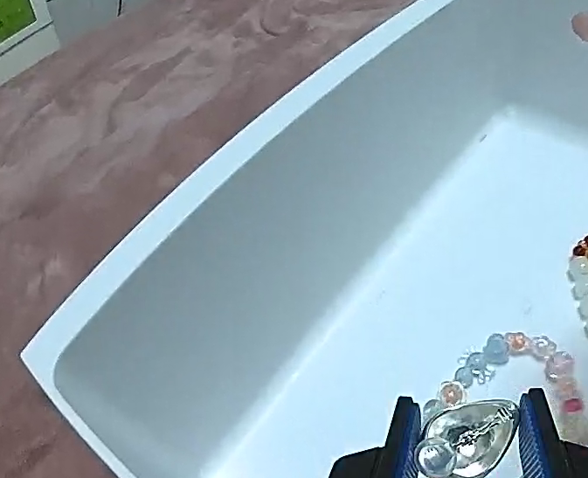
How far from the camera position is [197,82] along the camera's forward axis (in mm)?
532

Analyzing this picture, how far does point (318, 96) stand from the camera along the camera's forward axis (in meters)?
0.194

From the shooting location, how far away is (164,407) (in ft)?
0.604

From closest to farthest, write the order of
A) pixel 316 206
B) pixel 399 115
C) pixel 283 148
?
pixel 283 148, pixel 316 206, pixel 399 115

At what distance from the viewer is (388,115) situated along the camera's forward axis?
0.228 meters

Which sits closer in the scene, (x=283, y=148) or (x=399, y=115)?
(x=283, y=148)

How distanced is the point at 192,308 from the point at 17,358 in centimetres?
15.3

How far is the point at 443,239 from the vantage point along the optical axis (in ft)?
0.854

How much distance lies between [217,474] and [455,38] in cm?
22.8

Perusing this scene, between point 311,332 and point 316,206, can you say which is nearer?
point 316,206

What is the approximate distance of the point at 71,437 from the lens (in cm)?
23.6

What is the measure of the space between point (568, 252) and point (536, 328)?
0.157ft

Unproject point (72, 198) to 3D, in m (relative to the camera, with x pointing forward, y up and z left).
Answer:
(0.359, 0.029, 0.161)

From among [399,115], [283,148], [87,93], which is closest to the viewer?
[283,148]

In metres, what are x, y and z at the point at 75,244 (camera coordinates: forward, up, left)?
(0.308, -0.001, 0.135)

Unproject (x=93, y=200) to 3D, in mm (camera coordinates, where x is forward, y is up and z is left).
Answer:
(343, 26, 137)

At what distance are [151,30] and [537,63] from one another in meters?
0.643

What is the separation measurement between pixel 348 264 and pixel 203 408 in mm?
93

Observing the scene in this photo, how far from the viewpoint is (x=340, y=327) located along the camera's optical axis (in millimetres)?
241

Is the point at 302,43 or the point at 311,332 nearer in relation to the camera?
the point at 311,332

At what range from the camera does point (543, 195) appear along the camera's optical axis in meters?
0.262

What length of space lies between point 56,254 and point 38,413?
0.099m

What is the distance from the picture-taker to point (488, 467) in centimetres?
10.7
